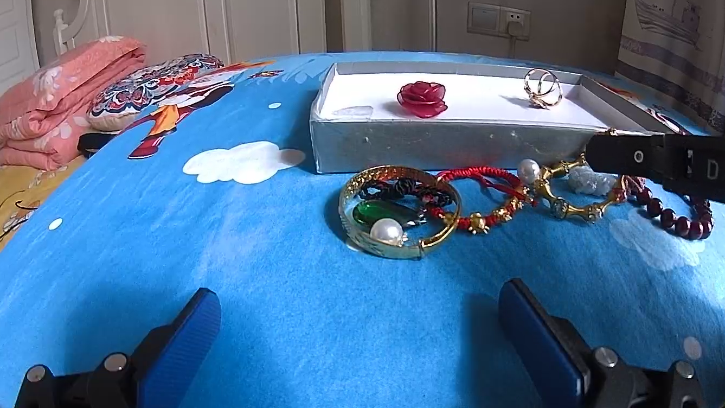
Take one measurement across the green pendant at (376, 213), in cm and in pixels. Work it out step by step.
Physical span ~ 3.3 cm
Endpoints: (352, 215), (423, 212)
Apparent span = sqrt((423 - 352)**2 + (215 - 212)**2) = 71 px
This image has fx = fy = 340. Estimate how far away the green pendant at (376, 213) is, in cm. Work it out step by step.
Distance from the camera = focal length * physical span / apparent span = 340 * 3.3 / 71 = 15.8 cm
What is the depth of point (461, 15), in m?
0.77
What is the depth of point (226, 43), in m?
0.91
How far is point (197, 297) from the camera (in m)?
0.10
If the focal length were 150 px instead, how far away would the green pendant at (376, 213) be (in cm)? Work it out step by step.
Distance from the camera = focal length * physical span / apparent span = 150 * 3.3 / 71 = 7.0 cm
